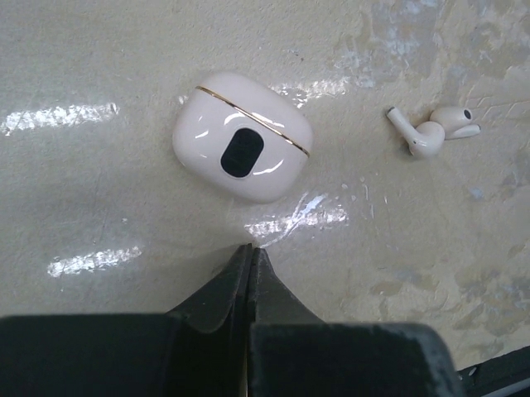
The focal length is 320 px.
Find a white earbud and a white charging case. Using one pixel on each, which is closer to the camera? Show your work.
White earbud: at (450, 123), depth ≈ 15.5 cm
White charging case: at (240, 136), depth ≈ 12.0 cm
Comparison: 12.0 < 15.5
Closer: white charging case
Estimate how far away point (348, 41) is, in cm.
15.0
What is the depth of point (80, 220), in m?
0.133
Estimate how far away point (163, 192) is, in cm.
13.9
